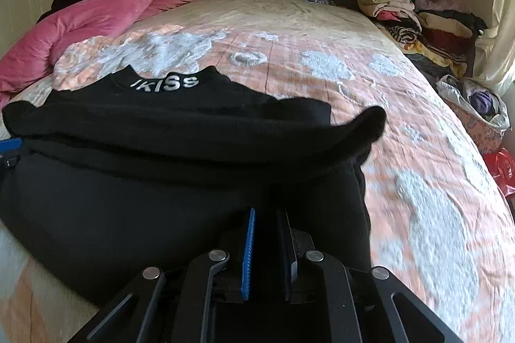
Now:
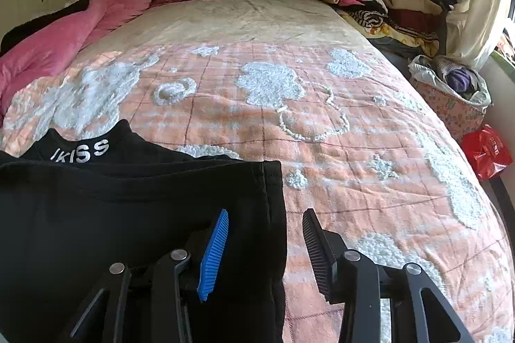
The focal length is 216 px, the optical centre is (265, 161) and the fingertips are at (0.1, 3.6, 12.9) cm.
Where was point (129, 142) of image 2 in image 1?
[219, 81]
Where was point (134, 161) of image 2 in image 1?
[224, 94]
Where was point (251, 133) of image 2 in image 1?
[318, 93]
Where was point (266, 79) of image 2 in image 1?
[324, 63]
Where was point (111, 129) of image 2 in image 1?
[199, 71]
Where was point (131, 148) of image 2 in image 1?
[221, 85]
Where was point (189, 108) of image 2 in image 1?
[265, 71]
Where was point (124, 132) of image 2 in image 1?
[214, 73]
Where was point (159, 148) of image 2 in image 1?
[246, 88]
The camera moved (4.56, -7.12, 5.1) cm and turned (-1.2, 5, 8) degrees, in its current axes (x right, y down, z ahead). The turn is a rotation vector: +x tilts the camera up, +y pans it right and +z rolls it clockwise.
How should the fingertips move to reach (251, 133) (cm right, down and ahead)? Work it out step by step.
Match in image 1: (318, 93)
Lens distortion: too large to triangulate
Depth by eye ≈ 21.0 cm
Right of the camera = (x - centre x) · depth / focal length = (251 - 265) · 21.0 / 216 = -1.4 cm
Down from the camera = (y - centre y) · depth / focal length = (133 - 161) · 21.0 / 216 = -2.7 cm
From the fingertips = (right, down, depth) - fingertips = (-1.4, -2.7, 21.0) - (0.1, 3.6, 12.9) = (-1.5, -6.3, 8.1) cm
Would the fingertips close on that exact spot? no
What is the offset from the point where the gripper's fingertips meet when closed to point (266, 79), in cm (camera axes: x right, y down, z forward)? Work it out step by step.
Match in image 1: (324, 63)
Lens distortion: too large to triangulate
Depth by eye ≈ 29.0 cm
Right of the camera ≈ 0.2 cm
Down from the camera ≈ -11.5 cm
From the fingertips = (right, down, depth) - fingertips = (0.2, -11.5, 29.0) - (0.1, 3.6, 12.9) = (0.1, -15.1, 16.1) cm
Would the fingertips close on that exact spot? no
